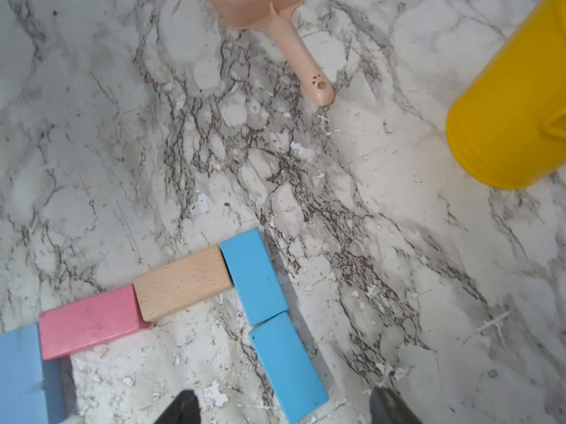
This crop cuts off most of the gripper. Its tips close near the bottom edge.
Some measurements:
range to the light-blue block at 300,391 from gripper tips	9.2 centimeters
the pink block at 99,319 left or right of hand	left
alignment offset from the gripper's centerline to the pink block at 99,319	11.7 centimeters left, 3.4 centimeters down
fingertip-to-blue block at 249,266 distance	11.1 centimeters
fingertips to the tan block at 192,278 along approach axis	10.1 centimeters
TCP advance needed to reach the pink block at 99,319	8.2 centimeters
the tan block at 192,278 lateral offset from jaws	5.9 centimeters left
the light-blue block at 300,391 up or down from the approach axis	down
